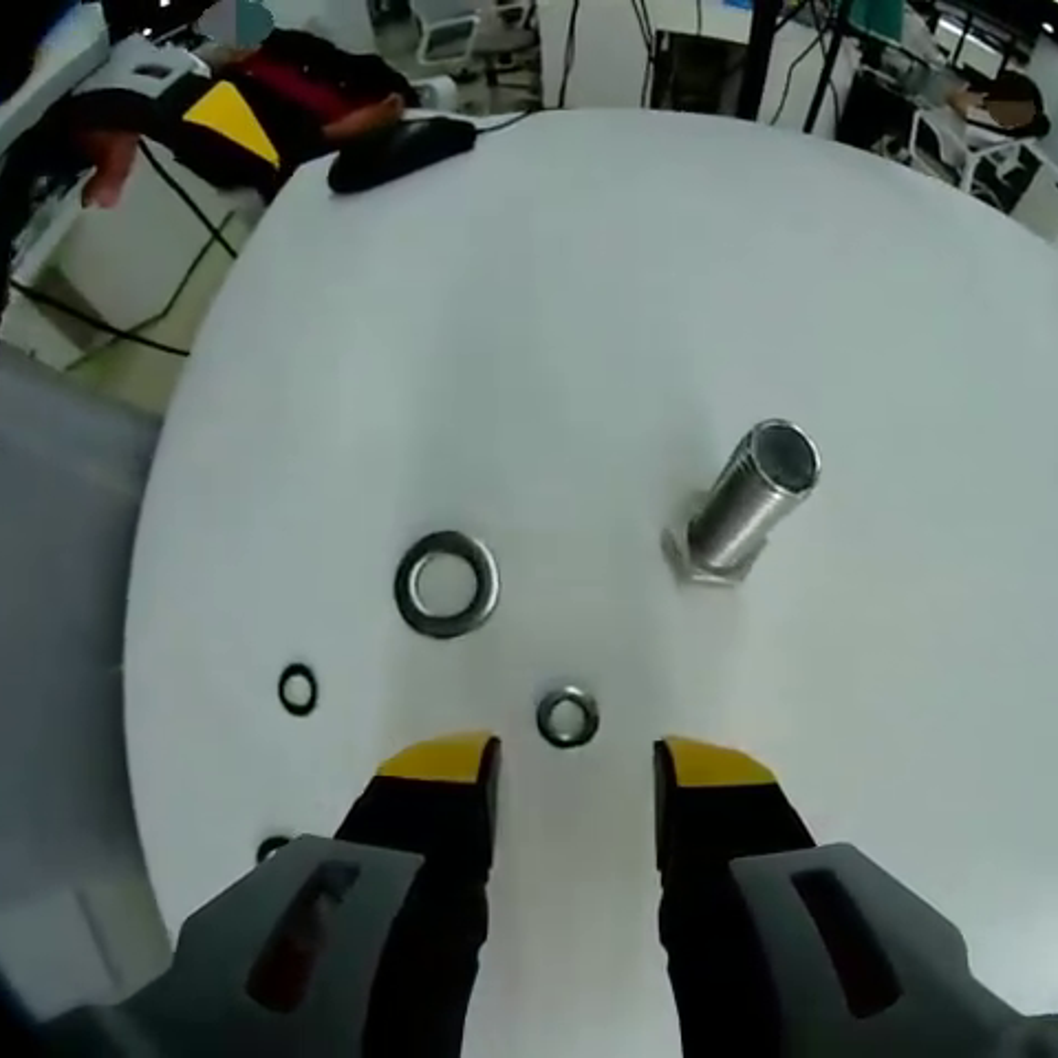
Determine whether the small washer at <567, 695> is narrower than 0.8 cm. No.
